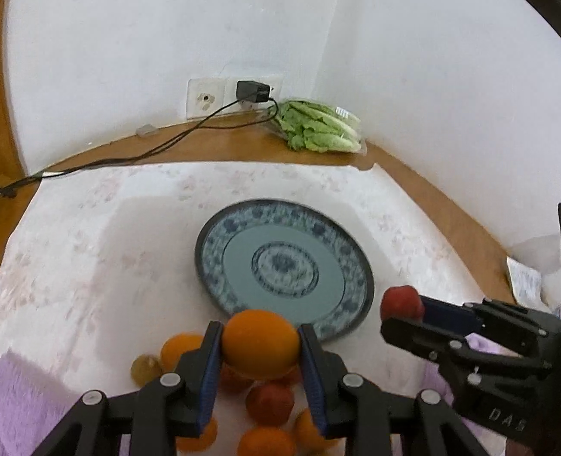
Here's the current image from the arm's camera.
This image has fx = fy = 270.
In this photo, of the spot at pixel (x=406, y=147) and the white cloth @ (x=96, y=235), the more distant one is the spot at pixel (x=406, y=147).
From where the picture was taken, the spot at pixel (x=371, y=60) is about 575mm away.
In the real scene, the spot at pixel (x=202, y=41) and the spot at pixel (x=406, y=147) are separated by 539mm, point to point.
